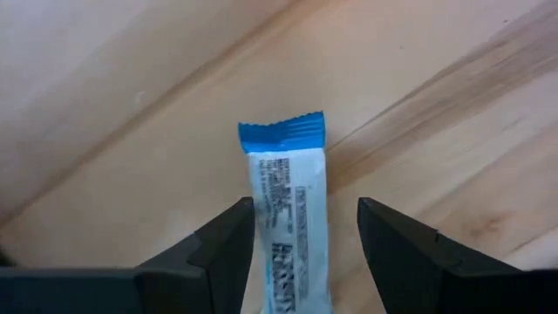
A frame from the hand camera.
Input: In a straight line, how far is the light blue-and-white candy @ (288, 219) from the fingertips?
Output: My estimate: 0.9 cm.
